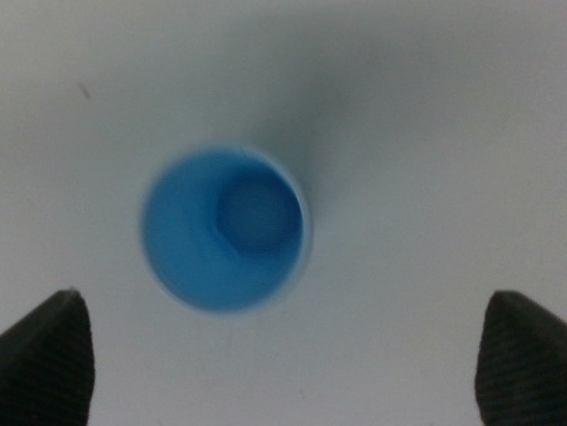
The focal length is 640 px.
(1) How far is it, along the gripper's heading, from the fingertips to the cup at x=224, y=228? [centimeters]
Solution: Approx. 18.7 cm.
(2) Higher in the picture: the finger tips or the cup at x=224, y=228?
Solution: The cup at x=224, y=228.
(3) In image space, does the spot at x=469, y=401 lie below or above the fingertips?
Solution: Below.
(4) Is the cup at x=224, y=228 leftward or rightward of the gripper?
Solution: Left.
